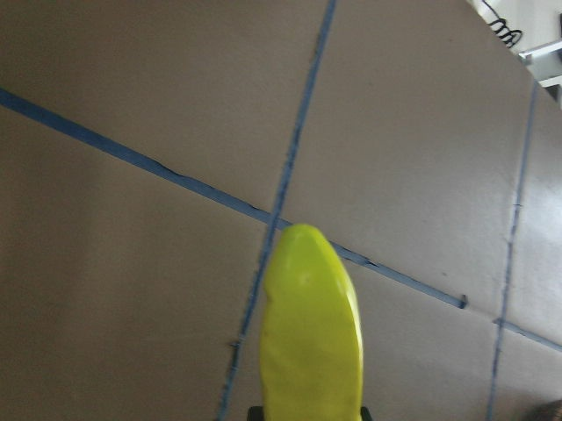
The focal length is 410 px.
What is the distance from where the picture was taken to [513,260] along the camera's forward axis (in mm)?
598

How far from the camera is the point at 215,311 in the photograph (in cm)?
33.9

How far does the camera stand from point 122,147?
0.303 meters

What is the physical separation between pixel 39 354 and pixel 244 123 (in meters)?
0.233

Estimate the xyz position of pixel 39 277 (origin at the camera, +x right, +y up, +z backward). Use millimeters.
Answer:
(-161, -43, -272)

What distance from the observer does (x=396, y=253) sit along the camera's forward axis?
46.1cm

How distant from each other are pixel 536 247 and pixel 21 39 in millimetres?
699

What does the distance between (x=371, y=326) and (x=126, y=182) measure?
0.287m

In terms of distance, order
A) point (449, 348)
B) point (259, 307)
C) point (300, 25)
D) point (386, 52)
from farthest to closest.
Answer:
point (449, 348) → point (386, 52) → point (300, 25) → point (259, 307)

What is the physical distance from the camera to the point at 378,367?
440 mm

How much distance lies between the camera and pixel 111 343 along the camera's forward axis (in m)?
0.294

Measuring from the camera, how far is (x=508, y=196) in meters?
0.596

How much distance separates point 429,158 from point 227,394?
1.155 feet

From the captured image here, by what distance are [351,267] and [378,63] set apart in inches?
8.98

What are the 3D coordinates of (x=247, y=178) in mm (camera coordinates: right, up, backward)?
(-30, 30, -359)

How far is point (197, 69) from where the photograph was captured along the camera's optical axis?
337 mm

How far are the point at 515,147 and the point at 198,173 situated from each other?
0.507m

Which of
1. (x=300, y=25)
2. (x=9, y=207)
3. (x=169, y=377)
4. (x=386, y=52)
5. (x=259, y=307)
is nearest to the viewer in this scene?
(x=9, y=207)

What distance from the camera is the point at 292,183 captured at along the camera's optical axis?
386mm

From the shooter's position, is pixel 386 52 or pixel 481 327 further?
pixel 481 327

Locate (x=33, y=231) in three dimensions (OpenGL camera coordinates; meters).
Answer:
(-0.164, -0.013, -0.270)

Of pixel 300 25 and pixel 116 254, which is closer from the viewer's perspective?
pixel 116 254
